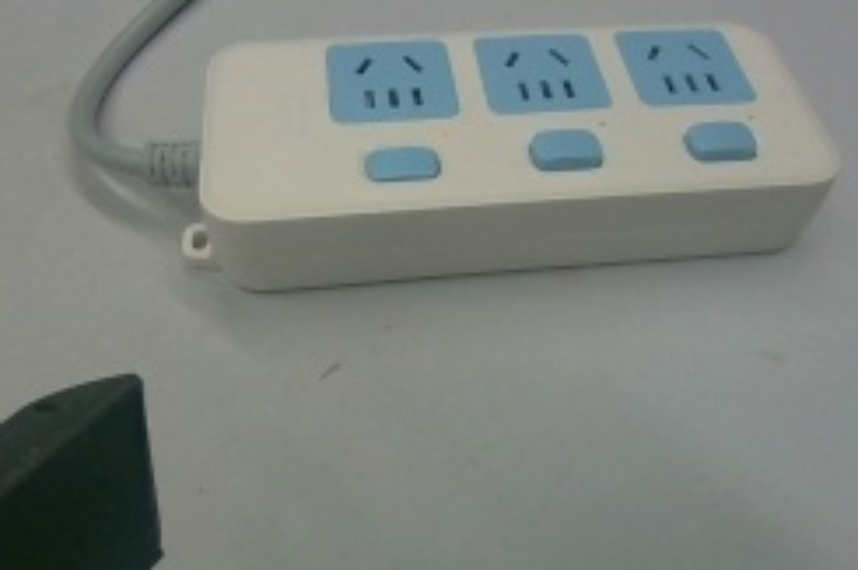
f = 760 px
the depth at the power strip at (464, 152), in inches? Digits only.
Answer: 7.7
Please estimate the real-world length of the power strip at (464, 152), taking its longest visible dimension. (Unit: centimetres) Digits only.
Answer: 16.4
